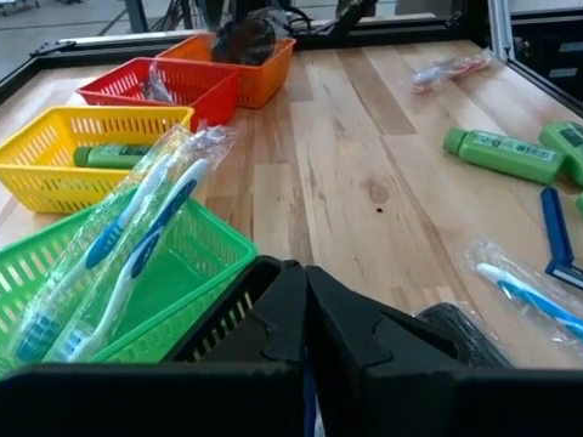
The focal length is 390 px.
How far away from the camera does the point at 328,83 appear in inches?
22.58

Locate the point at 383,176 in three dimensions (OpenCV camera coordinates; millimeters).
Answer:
(87, -40, 382)

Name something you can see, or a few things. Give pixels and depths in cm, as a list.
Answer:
- green basket [107,291]: 23.0 cm

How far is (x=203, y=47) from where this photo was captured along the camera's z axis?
58.1 centimetres

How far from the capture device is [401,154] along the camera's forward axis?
1.356 ft

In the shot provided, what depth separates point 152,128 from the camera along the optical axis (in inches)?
15.13

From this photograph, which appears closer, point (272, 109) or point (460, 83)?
point (272, 109)

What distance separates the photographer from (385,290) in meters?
0.274

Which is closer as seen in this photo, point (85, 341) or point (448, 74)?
point (85, 341)

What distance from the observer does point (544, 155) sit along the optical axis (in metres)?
0.355

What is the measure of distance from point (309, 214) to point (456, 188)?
0.451 feet

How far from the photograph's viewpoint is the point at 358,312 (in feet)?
0.251

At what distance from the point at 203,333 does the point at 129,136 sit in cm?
27.5

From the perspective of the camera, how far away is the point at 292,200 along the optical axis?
0.356m

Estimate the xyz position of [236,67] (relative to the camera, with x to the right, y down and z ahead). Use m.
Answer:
(-0.065, -0.177, 0.460)

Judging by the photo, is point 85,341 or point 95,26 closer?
point 85,341

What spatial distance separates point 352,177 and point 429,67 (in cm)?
32.8

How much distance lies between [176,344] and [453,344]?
0.126 m
